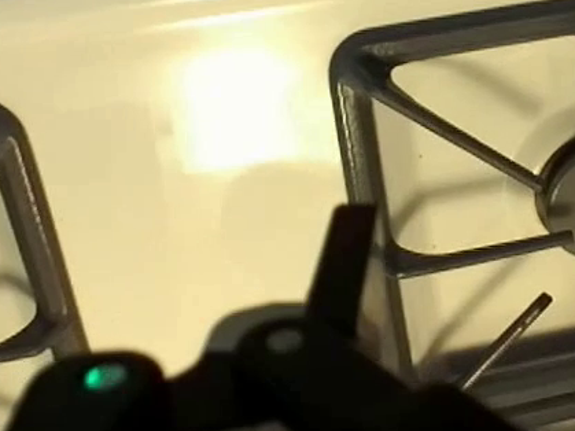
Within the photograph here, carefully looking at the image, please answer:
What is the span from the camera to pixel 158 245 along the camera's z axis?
0.53 metres

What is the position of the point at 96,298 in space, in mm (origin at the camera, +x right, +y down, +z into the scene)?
(-93, 41, 539)

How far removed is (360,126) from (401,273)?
80 mm

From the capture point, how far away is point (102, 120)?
49.5 cm

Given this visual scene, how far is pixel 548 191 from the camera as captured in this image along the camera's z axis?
519 mm

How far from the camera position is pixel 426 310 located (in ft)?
1.85

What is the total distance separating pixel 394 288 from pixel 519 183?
8.9 cm

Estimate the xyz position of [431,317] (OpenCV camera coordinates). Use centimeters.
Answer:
(8.1, 5.7, 56.6)

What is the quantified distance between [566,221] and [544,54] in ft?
0.31

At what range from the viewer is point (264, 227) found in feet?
1.72

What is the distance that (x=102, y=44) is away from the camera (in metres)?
0.48

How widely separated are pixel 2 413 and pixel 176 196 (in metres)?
0.16

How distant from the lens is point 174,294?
540mm

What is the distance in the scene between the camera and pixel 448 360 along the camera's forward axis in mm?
582

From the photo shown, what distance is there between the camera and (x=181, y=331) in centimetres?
54.9

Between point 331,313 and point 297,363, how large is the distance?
0.01 m

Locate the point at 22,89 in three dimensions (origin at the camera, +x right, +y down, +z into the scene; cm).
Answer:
(-11.9, -5.9, 48.6)

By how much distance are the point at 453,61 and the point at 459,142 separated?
0.04 meters
